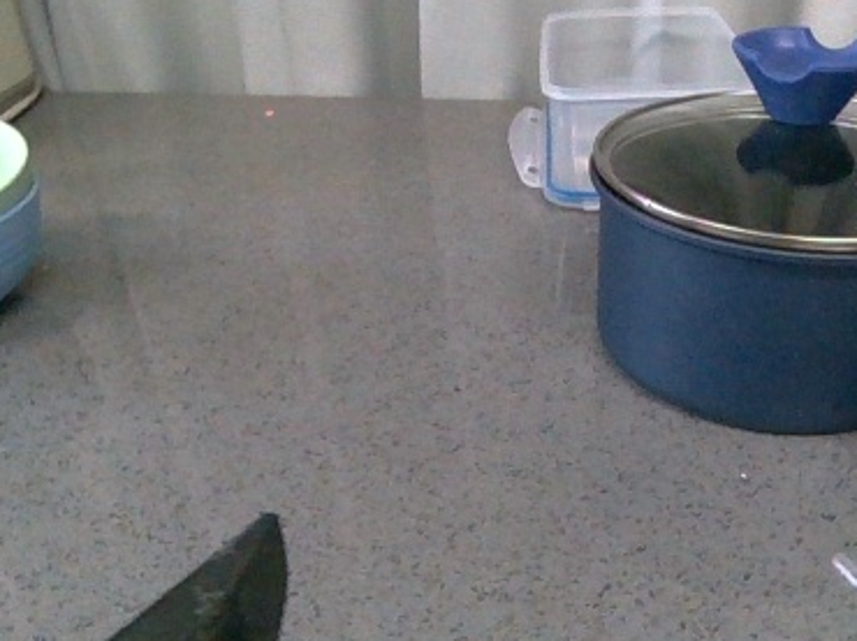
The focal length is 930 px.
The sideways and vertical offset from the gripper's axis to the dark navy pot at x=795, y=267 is 8.2 cm right and 7.5 cm down.
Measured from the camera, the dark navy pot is 32.9 cm away.
